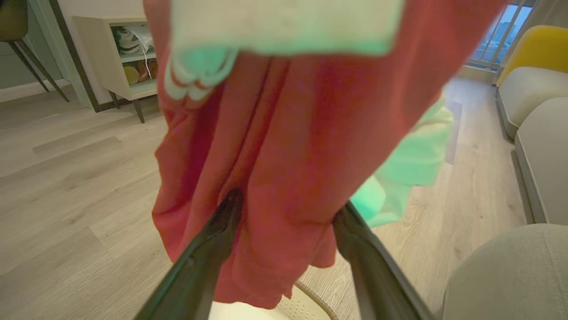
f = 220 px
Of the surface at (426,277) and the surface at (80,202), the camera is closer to the surface at (426,277).
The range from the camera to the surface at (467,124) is 1513 mm.
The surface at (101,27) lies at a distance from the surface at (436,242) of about 1702 mm.
